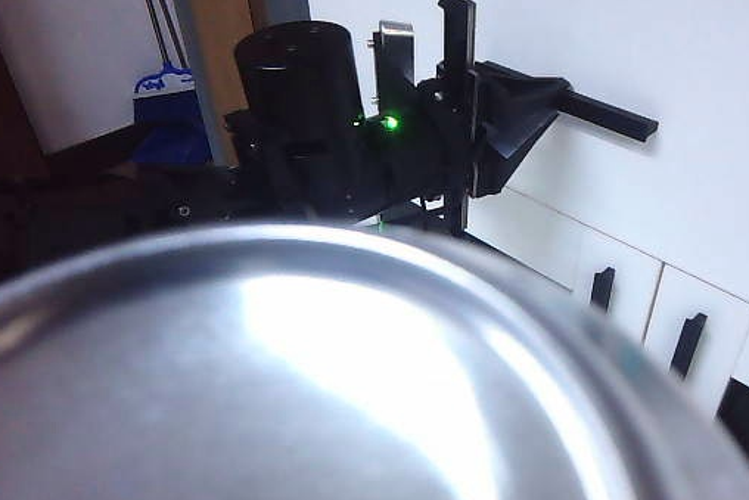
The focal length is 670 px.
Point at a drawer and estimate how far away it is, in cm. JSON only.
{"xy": [684, 298], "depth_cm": 49.0}
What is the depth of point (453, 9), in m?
0.377
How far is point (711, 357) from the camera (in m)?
0.499
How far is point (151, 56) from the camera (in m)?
2.371
